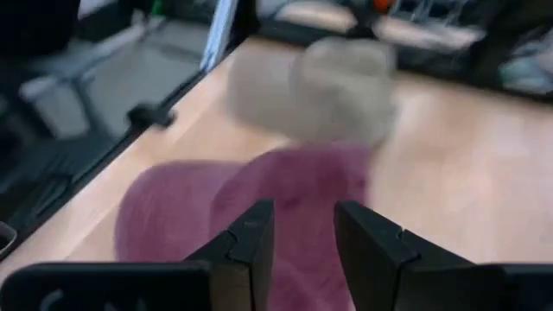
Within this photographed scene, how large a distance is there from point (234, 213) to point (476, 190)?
242 mm

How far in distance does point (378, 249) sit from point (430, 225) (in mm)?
214

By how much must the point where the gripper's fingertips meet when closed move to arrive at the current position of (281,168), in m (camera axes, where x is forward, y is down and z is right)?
(0.119, -0.010, -0.008)

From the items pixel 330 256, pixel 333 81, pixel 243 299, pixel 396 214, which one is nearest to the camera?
pixel 243 299

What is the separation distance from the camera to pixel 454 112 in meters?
0.355

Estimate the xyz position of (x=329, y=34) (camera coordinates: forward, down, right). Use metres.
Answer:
(0.465, -0.206, 0.085)

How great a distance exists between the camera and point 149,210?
21.0 centimetres

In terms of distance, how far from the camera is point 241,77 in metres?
0.338

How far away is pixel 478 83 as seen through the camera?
0.387 m

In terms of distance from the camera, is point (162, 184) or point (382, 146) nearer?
point (162, 184)

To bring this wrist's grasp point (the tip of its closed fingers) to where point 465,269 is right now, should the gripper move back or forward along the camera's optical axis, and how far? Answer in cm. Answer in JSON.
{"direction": "back", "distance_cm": 6.7}

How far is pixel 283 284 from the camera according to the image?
0.533 feet

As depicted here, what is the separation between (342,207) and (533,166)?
321mm

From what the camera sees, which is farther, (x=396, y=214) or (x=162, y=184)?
(x=396, y=214)

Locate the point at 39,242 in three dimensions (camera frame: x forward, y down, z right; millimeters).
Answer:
(236, 72, -204)

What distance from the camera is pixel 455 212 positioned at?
0.843 ft

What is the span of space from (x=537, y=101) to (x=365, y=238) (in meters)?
0.443

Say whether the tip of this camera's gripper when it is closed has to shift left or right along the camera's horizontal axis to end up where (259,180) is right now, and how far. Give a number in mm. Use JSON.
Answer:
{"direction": "left", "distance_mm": 25}

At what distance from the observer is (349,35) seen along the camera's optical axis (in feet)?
1.451

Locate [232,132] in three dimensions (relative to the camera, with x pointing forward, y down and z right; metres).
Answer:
(0.329, -0.030, -0.053)

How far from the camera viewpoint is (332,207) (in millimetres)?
248

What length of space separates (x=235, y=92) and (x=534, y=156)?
343 mm

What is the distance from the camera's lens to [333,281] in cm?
20.6

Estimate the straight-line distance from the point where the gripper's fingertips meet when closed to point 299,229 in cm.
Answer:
13.2

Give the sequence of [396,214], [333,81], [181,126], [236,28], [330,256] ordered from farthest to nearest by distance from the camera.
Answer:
[236,28] > [181,126] > [333,81] > [396,214] > [330,256]

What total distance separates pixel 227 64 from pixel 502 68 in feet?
1.272

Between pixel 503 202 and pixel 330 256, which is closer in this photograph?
pixel 330 256
